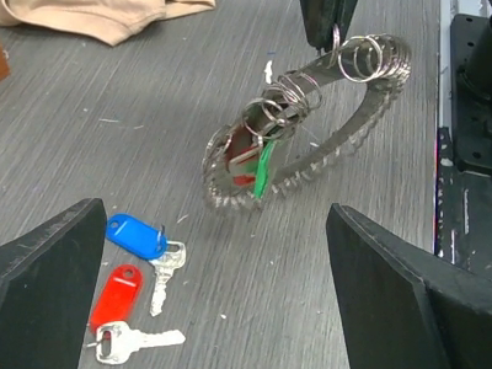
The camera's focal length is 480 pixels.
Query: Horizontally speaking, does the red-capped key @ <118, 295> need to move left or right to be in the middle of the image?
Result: right
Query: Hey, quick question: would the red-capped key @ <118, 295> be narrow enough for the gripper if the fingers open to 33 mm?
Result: yes
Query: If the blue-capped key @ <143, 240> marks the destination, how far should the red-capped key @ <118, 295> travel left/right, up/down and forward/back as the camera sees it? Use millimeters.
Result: 12 mm right / 31 mm up / 24 mm forward
